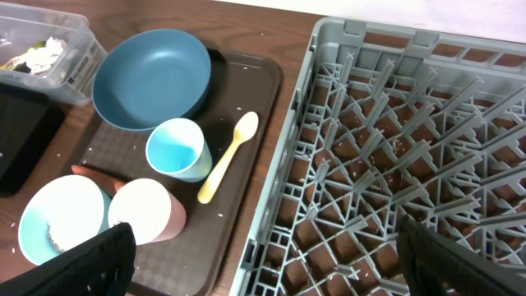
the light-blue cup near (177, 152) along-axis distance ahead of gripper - 27.3 cm.
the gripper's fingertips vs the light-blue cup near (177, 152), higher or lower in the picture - Lower.
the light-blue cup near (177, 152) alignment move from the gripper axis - Left by 12.1 cm / down by 9.6 cm.
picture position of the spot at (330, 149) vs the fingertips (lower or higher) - Higher.
